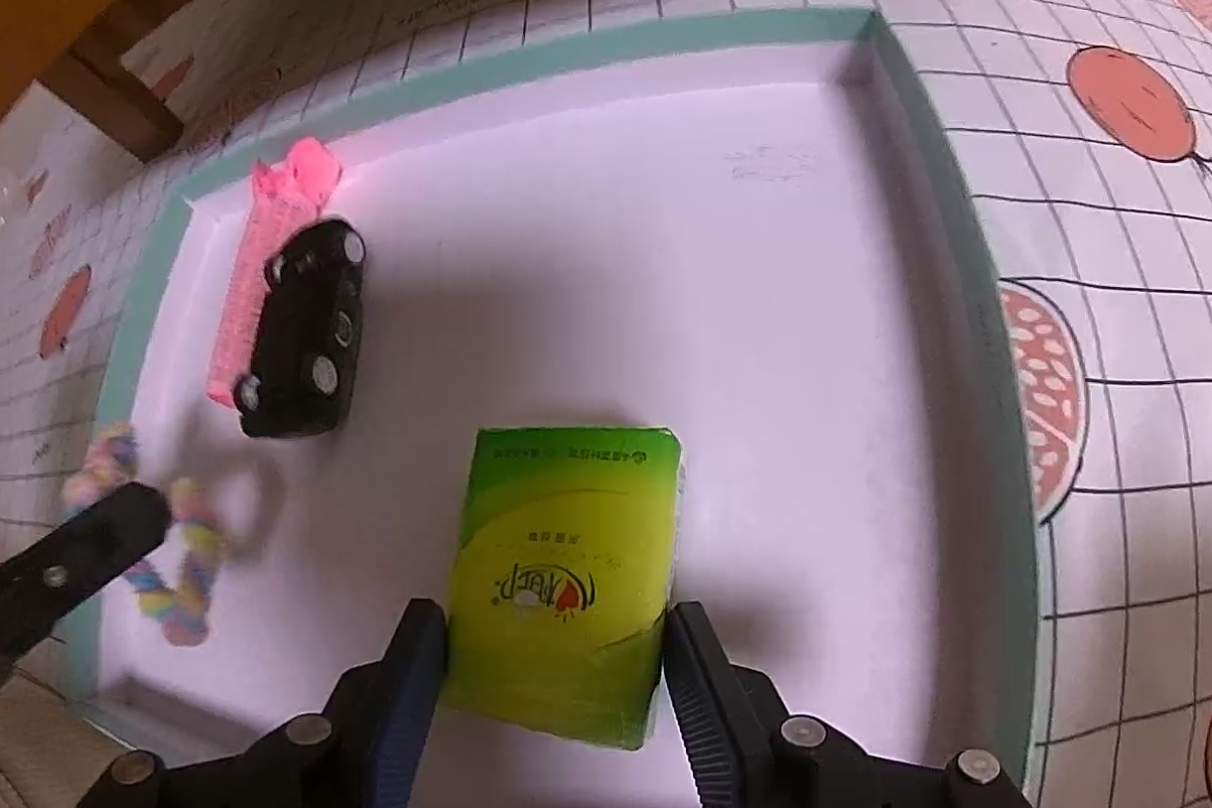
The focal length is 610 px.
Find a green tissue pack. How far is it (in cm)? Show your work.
Pixel: (567, 523)
Edge pixels: (541, 730), (581, 428)
Apparent size = √((581 − 541)² + (730 − 428)²) = 305 px
True size ≈ 6.2 cm
Distance = focal length × true size ÷ apparent size = 610 × 6.2 ÷ 305 = 12.4 cm
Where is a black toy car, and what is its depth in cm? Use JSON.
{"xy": [297, 388], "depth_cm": 15.9}
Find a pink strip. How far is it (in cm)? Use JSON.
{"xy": [291, 192], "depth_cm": 19.9}
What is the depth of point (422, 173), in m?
0.200
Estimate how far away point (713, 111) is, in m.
0.167
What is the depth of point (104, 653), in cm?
18.7
